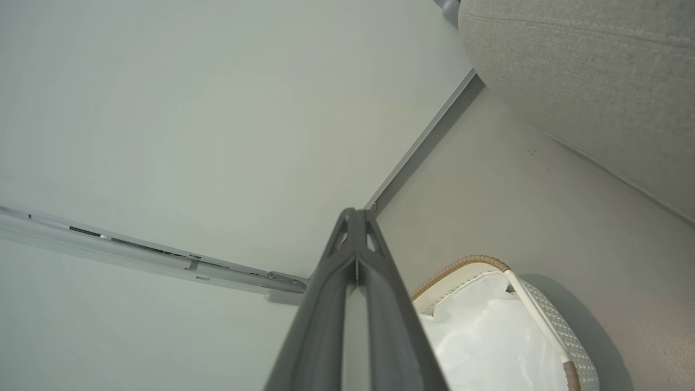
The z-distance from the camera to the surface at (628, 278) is fourteen inches.
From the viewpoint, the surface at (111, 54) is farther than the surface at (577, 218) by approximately four inches.
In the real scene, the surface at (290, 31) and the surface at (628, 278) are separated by thirty inches, point to point.
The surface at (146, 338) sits twenty-six inches from the camera.
